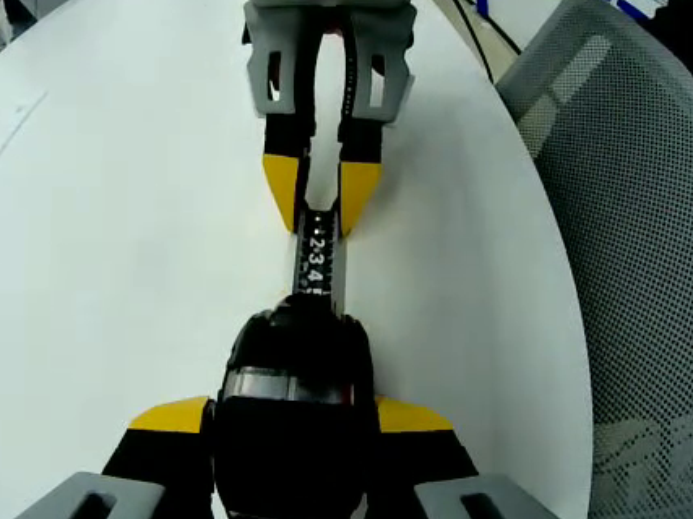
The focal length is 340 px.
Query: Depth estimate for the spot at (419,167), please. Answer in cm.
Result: The depth of the spot at (419,167) is 24.2 cm.
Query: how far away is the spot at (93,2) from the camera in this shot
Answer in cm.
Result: The spot at (93,2) sits 55.4 cm from the camera.
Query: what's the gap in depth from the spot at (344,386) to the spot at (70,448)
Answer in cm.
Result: How much farther the spot at (70,448) is than the spot at (344,386) from the camera: 3.8 cm.
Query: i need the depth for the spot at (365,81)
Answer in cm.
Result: In this image, the depth of the spot at (365,81) is roughly 15.7 cm.
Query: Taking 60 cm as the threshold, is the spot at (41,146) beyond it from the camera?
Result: No.
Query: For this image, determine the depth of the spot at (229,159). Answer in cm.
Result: Measured from the camera, the spot at (229,159) is 23.7 cm away.
